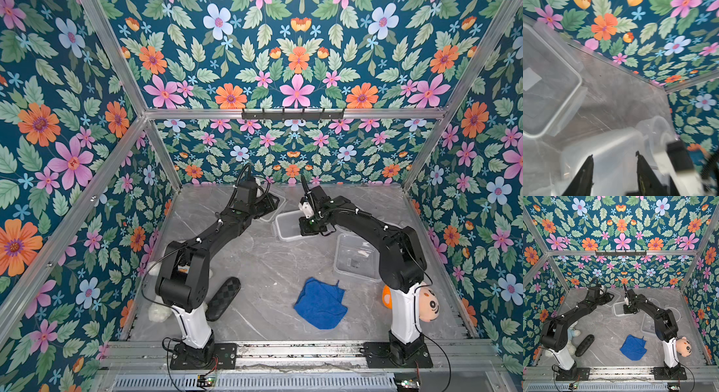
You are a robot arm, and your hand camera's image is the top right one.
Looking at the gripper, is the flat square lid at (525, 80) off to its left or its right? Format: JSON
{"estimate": "left"}

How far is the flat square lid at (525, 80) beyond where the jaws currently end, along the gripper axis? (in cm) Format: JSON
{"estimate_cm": 14.1}

